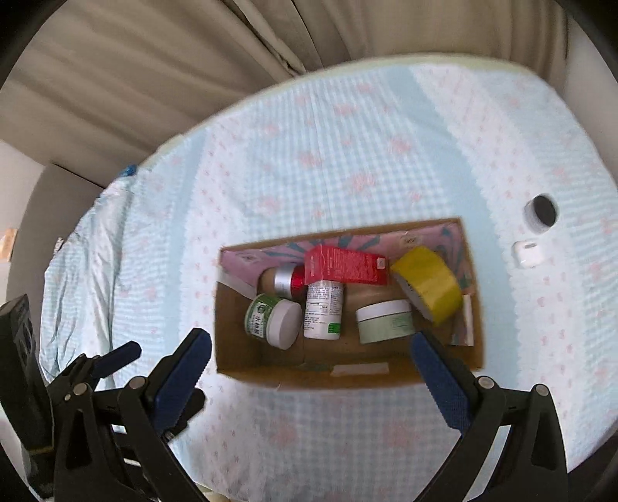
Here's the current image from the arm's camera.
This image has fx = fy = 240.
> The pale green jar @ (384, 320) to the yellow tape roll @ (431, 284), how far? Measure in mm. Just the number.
71
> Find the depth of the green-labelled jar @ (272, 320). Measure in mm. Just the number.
296
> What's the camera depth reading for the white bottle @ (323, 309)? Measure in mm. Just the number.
297
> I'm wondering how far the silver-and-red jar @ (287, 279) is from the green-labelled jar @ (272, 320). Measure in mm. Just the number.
60
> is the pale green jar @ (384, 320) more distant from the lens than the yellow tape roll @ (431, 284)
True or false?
True
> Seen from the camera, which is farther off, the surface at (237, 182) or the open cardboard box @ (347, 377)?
surface at (237, 182)
